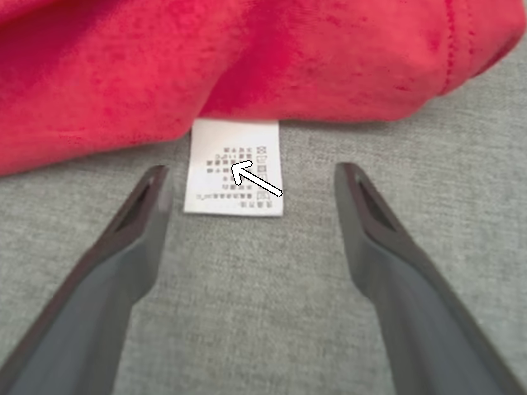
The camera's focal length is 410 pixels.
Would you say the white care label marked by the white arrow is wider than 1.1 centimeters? yes
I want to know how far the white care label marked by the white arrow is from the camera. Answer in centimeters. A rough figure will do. about 11 centimeters
